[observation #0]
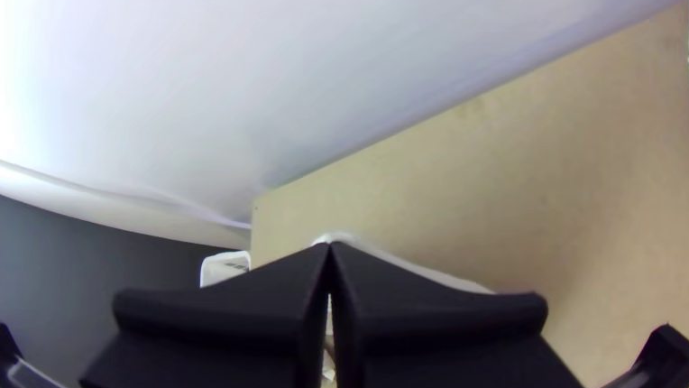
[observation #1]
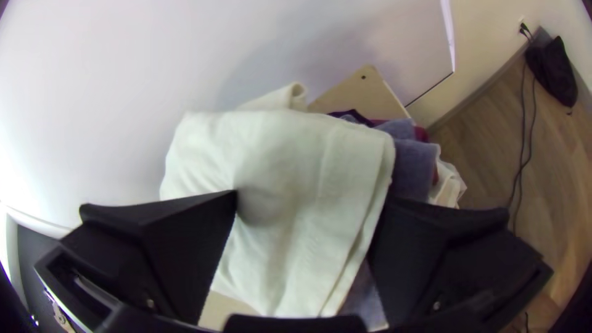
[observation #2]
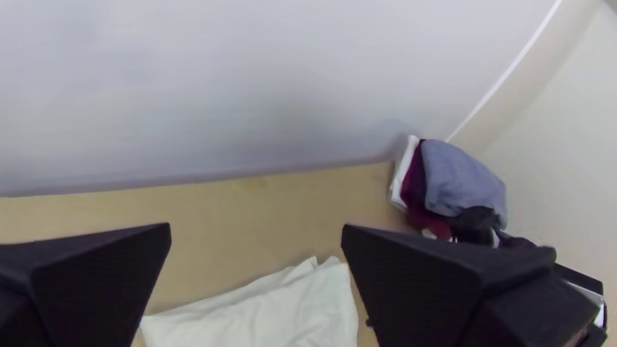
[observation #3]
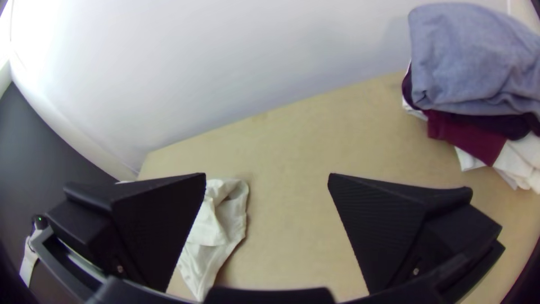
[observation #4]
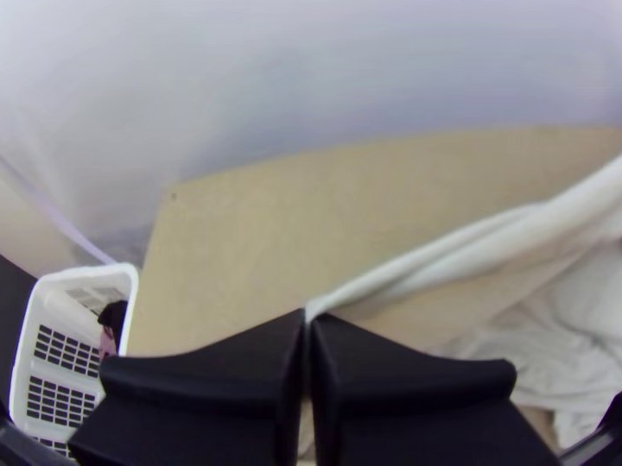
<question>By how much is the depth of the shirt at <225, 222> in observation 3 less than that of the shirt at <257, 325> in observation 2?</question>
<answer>9.0 cm</answer>
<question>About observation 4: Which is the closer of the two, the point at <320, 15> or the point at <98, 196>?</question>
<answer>The point at <320, 15></answer>
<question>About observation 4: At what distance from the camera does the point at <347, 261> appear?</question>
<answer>29.0 cm</answer>
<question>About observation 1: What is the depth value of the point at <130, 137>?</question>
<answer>37.7 cm</answer>
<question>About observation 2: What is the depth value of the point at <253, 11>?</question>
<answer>31.3 cm</answer>
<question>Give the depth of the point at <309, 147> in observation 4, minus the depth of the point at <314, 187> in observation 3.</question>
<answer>16.1 cm</answer>
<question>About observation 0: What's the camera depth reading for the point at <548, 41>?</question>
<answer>32.9 cm</answer>
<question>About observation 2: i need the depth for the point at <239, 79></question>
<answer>39.9 cm</answer>
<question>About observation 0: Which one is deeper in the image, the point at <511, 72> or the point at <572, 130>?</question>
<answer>The point at <511, 72></answer>
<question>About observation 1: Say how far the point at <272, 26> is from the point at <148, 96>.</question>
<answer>26.0 cm</answer>
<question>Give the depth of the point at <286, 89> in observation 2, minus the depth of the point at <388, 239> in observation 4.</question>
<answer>17.1 cm</answer>
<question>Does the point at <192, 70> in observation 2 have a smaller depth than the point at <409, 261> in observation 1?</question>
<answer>No</answer>
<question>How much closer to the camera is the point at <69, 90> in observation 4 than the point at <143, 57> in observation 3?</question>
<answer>11.1 cm</answer>
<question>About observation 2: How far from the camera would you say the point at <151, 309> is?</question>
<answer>32.9 cm</answer>
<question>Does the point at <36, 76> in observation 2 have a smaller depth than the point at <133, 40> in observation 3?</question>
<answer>Yes</answer>
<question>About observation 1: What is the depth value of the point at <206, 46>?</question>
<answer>29.3 cm</answer>
